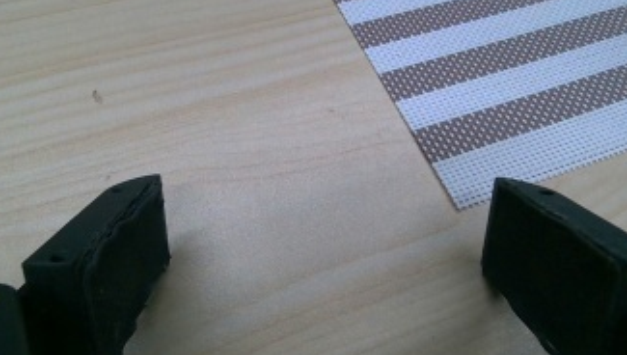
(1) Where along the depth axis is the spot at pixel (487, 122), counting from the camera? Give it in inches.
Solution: 5 inches
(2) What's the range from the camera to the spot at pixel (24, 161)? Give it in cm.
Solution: 11 centimetres
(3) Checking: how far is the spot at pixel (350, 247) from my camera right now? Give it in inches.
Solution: 4 inches
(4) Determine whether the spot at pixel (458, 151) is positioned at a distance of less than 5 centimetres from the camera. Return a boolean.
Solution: False
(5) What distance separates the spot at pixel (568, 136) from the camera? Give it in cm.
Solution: 12 centimetres
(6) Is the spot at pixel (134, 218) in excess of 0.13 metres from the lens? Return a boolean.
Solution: False
